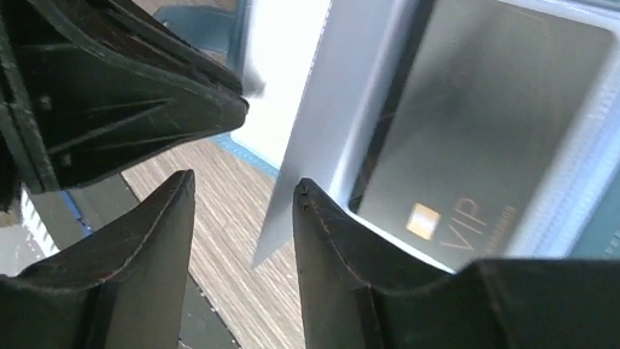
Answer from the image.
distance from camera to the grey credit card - 14cm
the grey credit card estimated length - 8cm
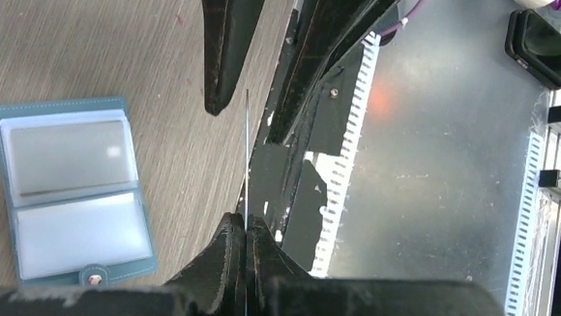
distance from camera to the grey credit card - 31cm
